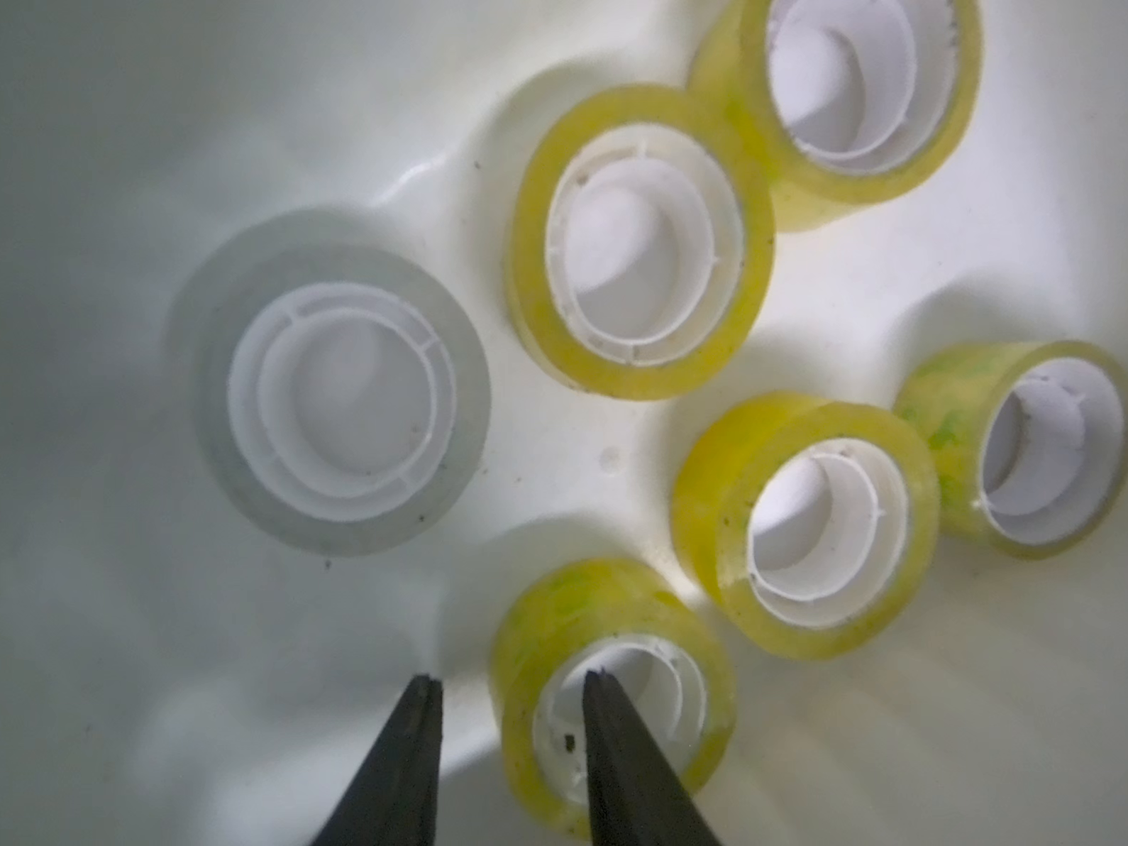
### Would the pale tape roll at (812,575) have to shift left in the image to move horizontally toward the yellow tape roll at (642,196)?
yes

### After exchanging the two side halves of this picture, would the left half contain the pale tape roll at (812,575)?
yes

### Treating the picture as a map oriented with south at the top, which is further south: the pale tape roll at (812,575) or the yellow tape roll at (642,196)?
the yellow tape roll

